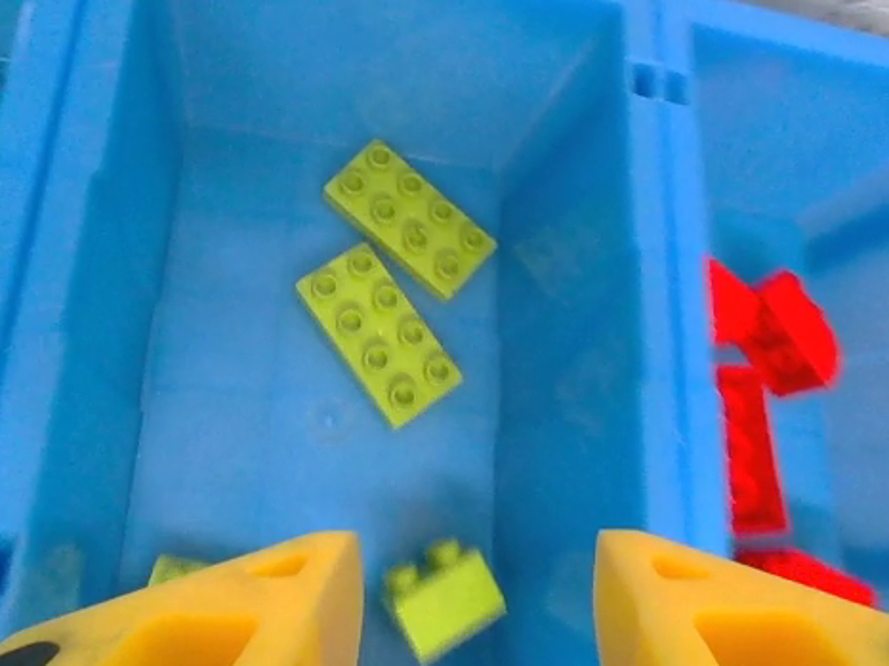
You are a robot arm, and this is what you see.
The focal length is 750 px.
To line up with the gripper, the lime green lego at (378, 193) must be moved to the right in this image.
The answer for where the long lime green brick at (353, 298) is vertically in the image relative to the lime green lego at (378, 193) is down.
Compared with the jaws, the long lime green brick at (353, 298) is further to the left in the image.
